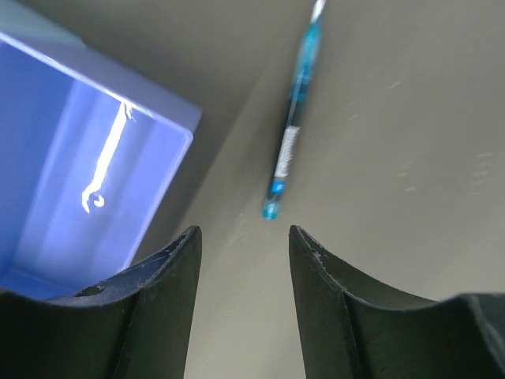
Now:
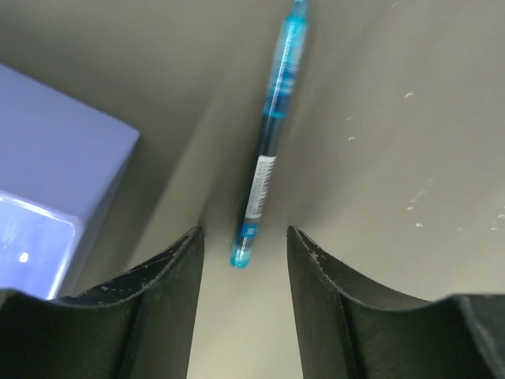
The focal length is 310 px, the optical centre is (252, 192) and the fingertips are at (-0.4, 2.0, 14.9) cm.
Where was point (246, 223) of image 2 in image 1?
[276, 181]
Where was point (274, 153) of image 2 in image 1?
[298, 125]
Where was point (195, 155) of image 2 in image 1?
[240, 127]
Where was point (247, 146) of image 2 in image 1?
[277, 120]
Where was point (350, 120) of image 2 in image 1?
[352, 103]
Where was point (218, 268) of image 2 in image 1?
[252, 221]
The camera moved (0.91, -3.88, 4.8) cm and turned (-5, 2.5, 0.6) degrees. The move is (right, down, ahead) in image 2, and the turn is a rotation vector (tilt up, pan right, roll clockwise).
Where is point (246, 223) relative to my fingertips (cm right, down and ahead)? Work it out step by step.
In image 1: (276, 181)
Lens distortion: small
Without the rotation = (276, 181) rotated by (5, -2.5, -0.6) degrees = (262, 154)
Parallax in y = 154 − 223 = -69 px
Pixels from centre = 154 − 192 = -38 px
Depth = (focal length × move down − pixels from centre × move ahead) / parallax = (310 × (-3.88) − (-38) × 4.8) / (-69) = (-1202.8 − (-182.4)) / (-69) = -1020.4 / (-69) = 14.8 cm
Right of the camera = (x − centre x) × depth / focal length = (246 − 252) × 14.8 / 310 = -0.3 cm
Down from the camera = (y − centre y) × depth / focal length = (223 − 192) × 14.8 / 310 = 1.5 cm
From the fingertips = (right, down, depth) − fingertips = (-0.3, 1.5, 14.8) − (-0.4, 2.0, 14.9) = (0.1, -0.5, -0.1) cm
If I closed now, would that point be between the fingertips? yes
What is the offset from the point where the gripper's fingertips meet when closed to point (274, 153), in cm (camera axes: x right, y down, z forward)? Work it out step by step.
In image 1: (298, 125)
Lens distortion: small
Without the rotation = (298, 125) rotated by (5, -2.5, -0.6) degrees = (284, 96)
Parallax in y = 96 − 153 = -57 px
Pixels from centre = 96 − 192 = -96 px
Depth = (focal length × move down − pixels from centre × move ahead) / parallax = (310 × (-3.88) − (-96) × 4.8) / (-57) = (-1202.8 − (-460.8)) / (-57) = -742 / (-57) = 13.0 cm
Right of the camera = (x − centre x) × depth / focal length = (274 − 252) × 13.0 / 310 = 0.9 cm
Down from the camera = (y − centre y) × depth / focal length = (153 − 192) × 13.0 / 310 = -1.6 cm
From the fingertips = (right, down, depth) − fingertips = (0.9, -1.6, 13.0) − (-0.4, 2.0, 14.9) = (1.3, -3.6, -1.9) cm
If I closed now, would that point be between the fingertips? no
